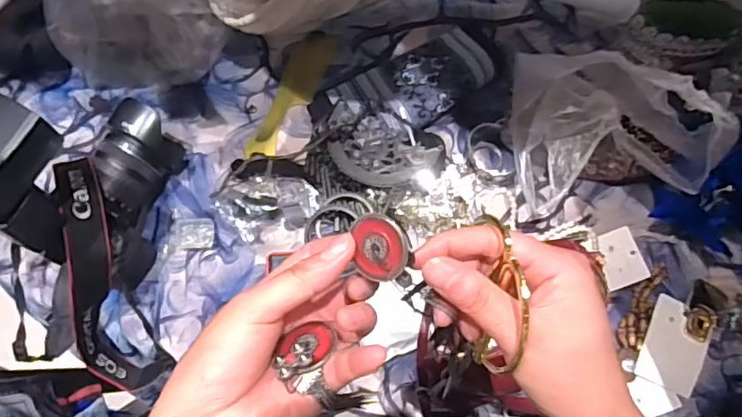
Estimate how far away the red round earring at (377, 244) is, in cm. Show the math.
Edges: (380, 216), (380, 281)
True span ~ 3.1 cm
Span in the image = 281 - 216 = 65 px
Focal length ~ 560 px
Distance from the camera = focal length * true span / span in the image = 560 * 3.1 / 65 = 26.7 cm
